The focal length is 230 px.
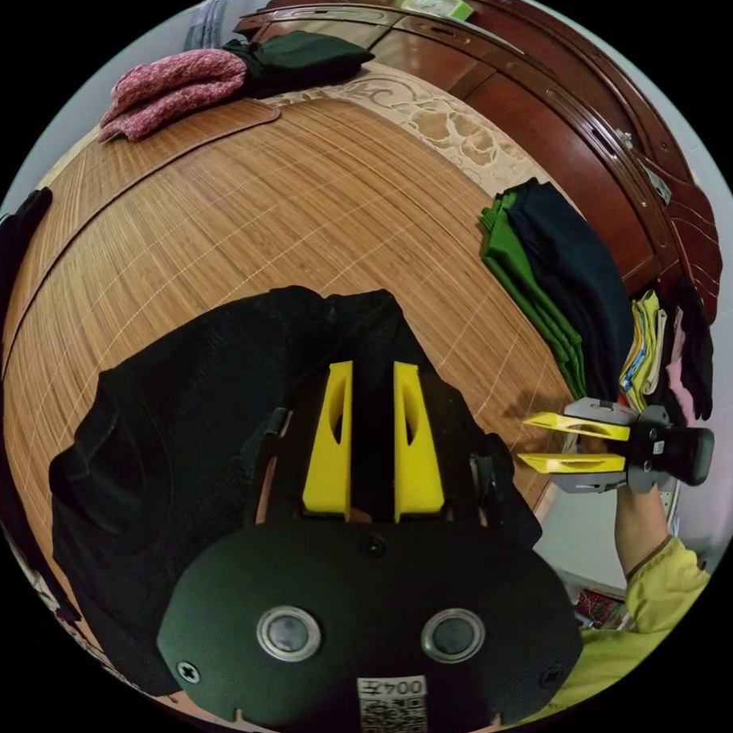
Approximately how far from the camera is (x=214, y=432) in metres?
0.149

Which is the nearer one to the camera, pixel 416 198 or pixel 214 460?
pixel 214 460

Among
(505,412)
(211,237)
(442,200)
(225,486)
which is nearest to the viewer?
(225,486)

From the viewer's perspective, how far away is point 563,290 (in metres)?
0.236

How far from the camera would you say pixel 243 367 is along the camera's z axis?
162 millimetres

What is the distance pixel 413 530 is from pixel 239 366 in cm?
16.4

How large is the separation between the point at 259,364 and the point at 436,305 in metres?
0.203

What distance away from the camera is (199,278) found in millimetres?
185

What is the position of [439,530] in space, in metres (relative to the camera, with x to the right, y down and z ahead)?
(0.019, 0.043, 0.048)

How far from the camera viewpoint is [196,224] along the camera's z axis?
18.9 centimetres

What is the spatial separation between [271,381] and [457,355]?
0.661ft

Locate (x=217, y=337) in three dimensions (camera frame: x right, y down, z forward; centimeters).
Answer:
(-12.2, -2.4, 16.1)

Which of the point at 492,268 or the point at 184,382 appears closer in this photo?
the point at 184,382

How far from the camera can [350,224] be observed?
244mm

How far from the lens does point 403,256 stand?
25.6 cm

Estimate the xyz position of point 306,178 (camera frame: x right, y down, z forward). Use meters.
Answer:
(-0.083, -0.256, 0.240)

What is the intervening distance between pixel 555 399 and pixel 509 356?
138 mm

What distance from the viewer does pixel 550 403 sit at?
11.44 inches

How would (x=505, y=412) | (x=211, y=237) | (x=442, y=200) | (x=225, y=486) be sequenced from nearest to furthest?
(x=225, y=486)
(x=211, y=237)
(x=505, y=412)
(x=442, y=200)

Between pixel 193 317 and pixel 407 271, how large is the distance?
0.780 ft

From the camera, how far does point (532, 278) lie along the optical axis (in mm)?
264

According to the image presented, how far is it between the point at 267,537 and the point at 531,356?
37.8 cm

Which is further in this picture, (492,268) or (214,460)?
(492,268)
